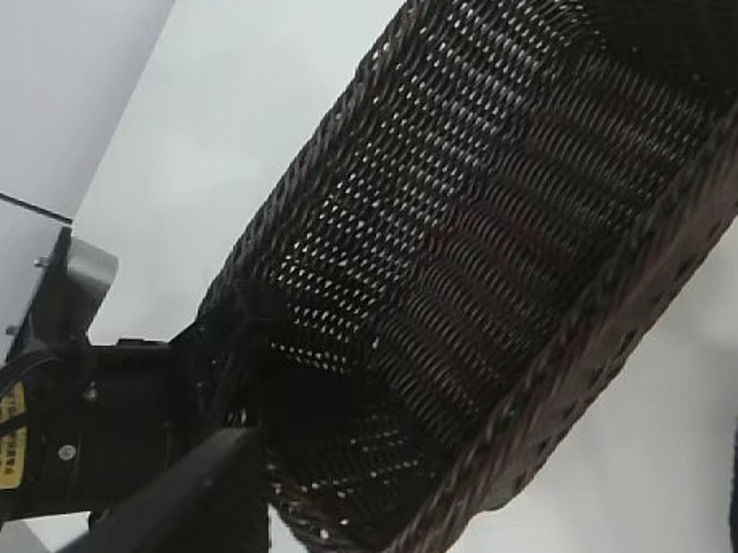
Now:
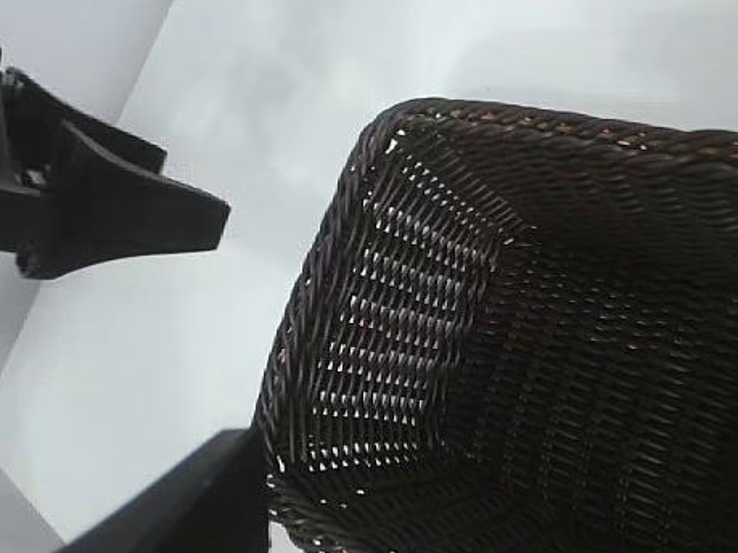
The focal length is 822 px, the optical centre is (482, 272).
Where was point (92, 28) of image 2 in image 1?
[87, 39]
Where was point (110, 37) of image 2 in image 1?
[104, 48]
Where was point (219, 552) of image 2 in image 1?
on the gripper
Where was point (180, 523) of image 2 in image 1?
on the gripper
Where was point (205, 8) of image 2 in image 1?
[199, 19]
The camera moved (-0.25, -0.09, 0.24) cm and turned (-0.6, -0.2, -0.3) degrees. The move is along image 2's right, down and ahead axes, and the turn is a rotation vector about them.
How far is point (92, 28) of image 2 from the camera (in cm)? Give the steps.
Same point in image 1: (87, 39)
Lens distortion: small
With the camera's turn undone = (87, 39) rotated by (0.6, 0.2, 0.3) degrees = (91, 28)
Shift in x = 91 - 92 = -1 px, too small to triangulate
Depth by eye ≈ 68.1 cm
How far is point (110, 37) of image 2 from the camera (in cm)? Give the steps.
Same point in image 1: (104, 48)
Lens distortion: small
With the camera's turn undone = (104, 48) rotated by (0.6, 0.2, 0.3) degrees = (108, 37)
Shift in x = 108 - 110 = -2 px, too small to triangulate
Depth by eye ≈ 69.3 cm
